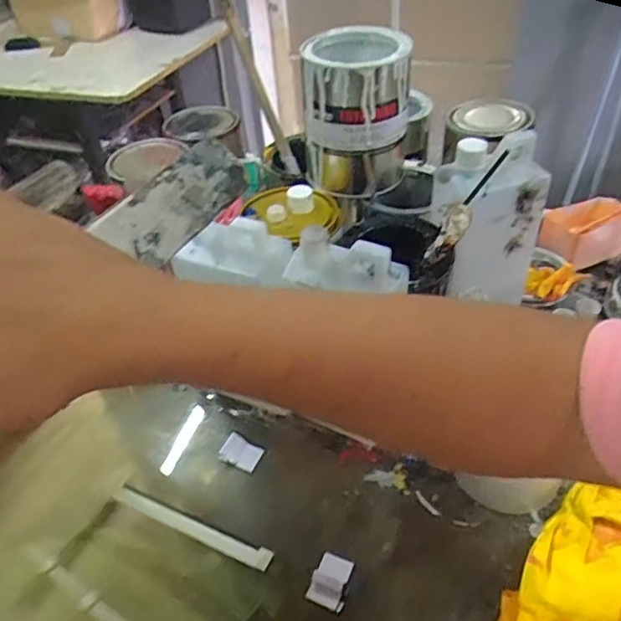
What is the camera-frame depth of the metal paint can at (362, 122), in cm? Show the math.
Edge pixels: (356, 25), (356, 198)
Physical span across the view: about 18.2 cm
Span in the image = 198 - 25 = 173 px
Focal length: about 570 px
Depth = focal length * physical span / span in the image = 570 * 18.2 / 173 = 60.0 cm
